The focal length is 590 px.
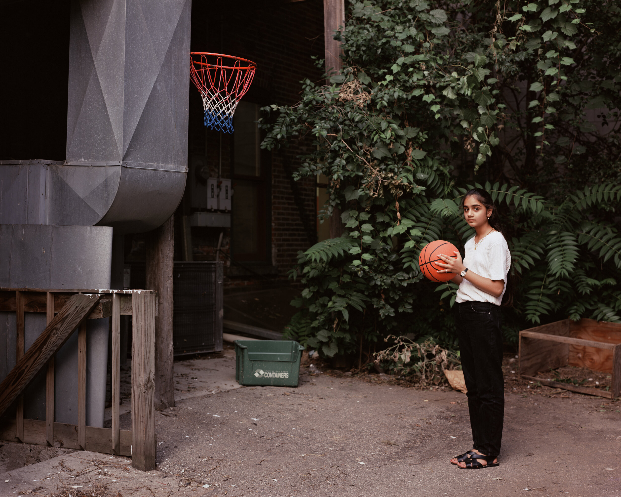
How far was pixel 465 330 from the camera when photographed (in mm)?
4105

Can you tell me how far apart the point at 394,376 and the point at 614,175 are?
3631 millimetres

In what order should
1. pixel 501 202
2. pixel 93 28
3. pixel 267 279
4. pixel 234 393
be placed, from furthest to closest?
pixel 267 279, pixel 501 202, pixel 234 393, pixel 93 28

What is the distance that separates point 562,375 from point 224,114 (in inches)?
202

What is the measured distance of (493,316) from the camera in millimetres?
3979

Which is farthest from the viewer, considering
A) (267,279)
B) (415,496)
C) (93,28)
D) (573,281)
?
(267,279)

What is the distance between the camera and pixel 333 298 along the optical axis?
21.3 feet

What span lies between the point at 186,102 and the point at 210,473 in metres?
3.06

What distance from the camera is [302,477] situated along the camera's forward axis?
3896 millimetres

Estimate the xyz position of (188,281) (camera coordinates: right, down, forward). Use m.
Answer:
(-1.57, 0.43, 7.52)

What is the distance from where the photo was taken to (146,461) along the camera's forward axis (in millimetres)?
3891

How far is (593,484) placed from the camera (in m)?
3.73

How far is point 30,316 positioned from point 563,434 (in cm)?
430

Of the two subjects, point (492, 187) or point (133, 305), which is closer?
point (133, 305)

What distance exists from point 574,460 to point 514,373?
8.40ft

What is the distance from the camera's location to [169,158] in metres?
4.90

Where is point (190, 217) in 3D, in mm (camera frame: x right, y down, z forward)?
(-1746, -452, 8523)

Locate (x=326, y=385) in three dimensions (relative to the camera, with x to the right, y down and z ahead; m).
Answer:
(0.17, 1.47, 6.30)

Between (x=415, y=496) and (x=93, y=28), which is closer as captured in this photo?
(x=415, y=496)

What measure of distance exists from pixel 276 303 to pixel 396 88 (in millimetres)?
4456

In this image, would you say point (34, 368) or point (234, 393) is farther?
point (234, 393)

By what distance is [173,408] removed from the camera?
5316mm

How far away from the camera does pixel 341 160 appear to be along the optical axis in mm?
6176
